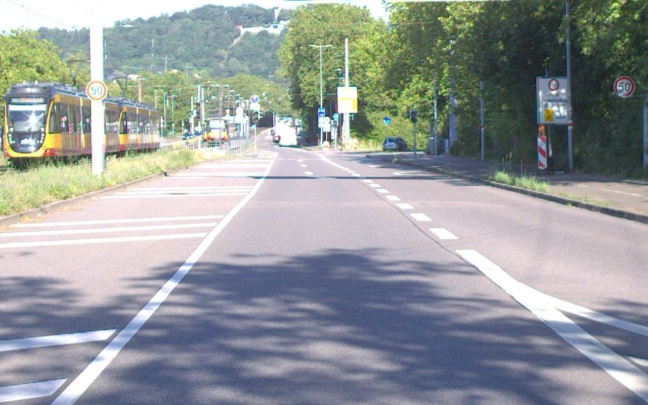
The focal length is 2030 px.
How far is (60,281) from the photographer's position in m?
20.6

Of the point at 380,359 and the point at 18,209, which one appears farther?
the point at 18,209

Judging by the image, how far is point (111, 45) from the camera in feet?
190

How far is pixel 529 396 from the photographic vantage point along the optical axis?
472 inches

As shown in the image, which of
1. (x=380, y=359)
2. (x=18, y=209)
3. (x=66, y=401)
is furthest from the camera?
(x=18, y=209)

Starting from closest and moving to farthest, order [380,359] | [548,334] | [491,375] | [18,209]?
1. [491,375]
2. [380,359]
3. [548,334]
4. [18,209]

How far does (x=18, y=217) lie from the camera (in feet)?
106

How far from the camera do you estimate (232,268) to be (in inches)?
895

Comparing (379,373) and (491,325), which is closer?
(379,373)

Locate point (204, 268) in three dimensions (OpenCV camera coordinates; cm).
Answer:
(-133, 73, 2264)

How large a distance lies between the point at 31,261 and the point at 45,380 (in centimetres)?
1094

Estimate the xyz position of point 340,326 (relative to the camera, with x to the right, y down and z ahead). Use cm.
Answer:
(13, 97, 1613)

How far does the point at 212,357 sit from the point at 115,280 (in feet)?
22.6

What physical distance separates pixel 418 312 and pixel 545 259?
7.37 meters

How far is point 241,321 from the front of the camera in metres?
16.7

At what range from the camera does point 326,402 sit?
11.6 meters

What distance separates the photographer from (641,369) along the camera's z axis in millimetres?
13391

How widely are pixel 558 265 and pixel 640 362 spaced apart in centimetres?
961

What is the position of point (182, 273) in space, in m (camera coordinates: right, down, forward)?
(-1.51, 0.76, 21.81)

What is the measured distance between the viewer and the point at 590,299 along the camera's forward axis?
1901 centimetres

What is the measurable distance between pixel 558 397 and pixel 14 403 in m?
3.15

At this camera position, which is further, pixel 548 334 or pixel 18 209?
pixel 18 209

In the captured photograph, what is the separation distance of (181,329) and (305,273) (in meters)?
6.17
